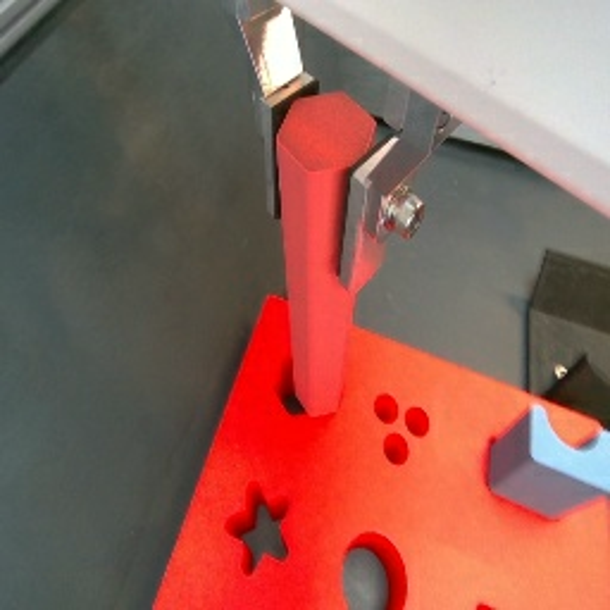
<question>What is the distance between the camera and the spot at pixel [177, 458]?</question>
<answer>about 245 millimeters</answer>
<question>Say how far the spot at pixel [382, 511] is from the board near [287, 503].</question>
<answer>about 56 millimeters</answer>
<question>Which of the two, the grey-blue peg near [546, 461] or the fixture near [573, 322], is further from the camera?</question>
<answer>the fixture</answer>
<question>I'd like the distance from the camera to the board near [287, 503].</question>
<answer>about 220 millimeters</answer>
